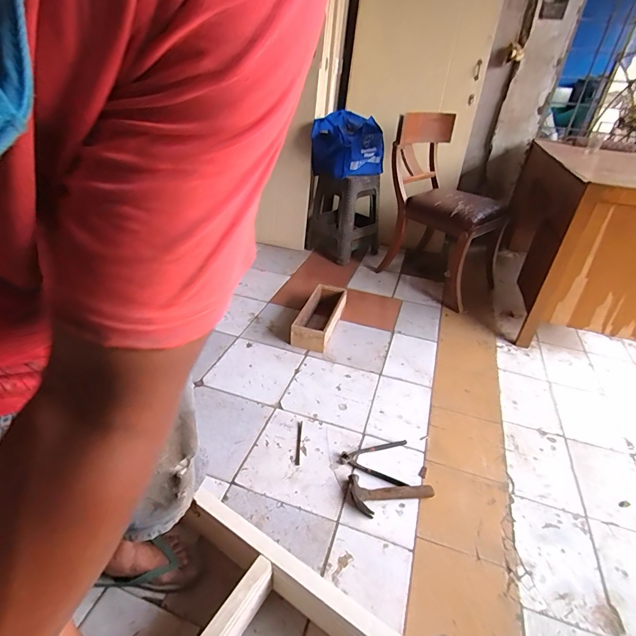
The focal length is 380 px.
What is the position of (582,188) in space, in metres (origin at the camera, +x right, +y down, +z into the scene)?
(0.980, -0.480, 1.404)

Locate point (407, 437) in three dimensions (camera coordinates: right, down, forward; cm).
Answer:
(30.3, 40.1, 127.5)

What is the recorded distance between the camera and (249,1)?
14.0 cm

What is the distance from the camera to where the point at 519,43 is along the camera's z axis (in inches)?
84.70

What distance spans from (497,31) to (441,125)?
0.611 meters

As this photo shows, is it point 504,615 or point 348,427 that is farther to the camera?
point 348,427

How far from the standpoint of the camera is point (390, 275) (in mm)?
2255

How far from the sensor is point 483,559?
968 millimetres

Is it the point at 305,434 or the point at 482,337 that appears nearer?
the point at 305,434

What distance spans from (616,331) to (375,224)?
4.582ft

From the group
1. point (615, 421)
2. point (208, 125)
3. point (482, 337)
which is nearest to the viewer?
point (208, 125)

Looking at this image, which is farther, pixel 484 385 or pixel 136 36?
pixel 484 385

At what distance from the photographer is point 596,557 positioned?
98.8 centimetres

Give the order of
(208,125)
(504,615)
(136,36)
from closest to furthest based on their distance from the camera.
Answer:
(136,36) → (208,125) → (504,615)

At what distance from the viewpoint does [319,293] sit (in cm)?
187.1

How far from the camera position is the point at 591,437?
1352mm

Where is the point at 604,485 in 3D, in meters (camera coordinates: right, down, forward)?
(0.872, 0.509, 1.153)

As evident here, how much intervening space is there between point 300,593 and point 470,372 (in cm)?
108.0

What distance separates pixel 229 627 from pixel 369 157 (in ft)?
6.969

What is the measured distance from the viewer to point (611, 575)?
0.955m

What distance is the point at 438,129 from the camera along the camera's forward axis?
6.916 feet

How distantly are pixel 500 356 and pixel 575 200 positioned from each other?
0.692 meters

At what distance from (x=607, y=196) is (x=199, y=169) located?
1.625 metres
